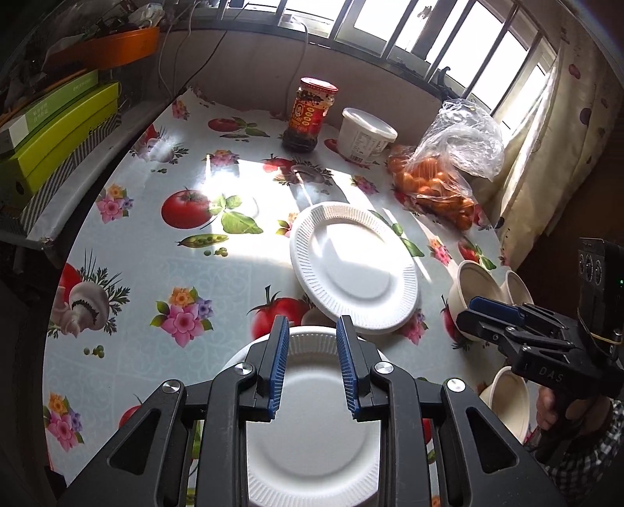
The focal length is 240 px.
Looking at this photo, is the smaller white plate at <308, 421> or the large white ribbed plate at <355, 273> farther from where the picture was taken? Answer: The large white ribbed plate.
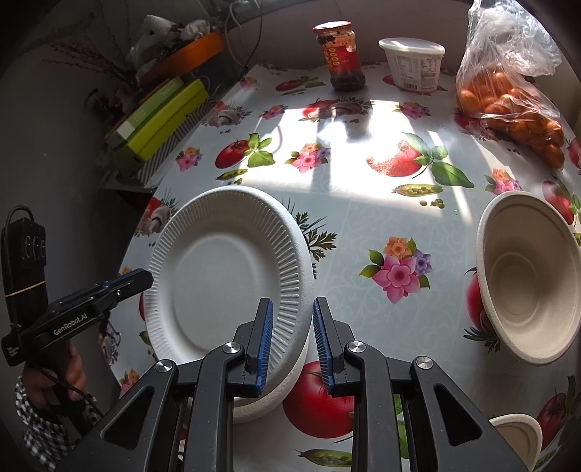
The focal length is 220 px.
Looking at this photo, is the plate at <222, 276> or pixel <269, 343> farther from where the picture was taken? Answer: The plate at <222, 276>.
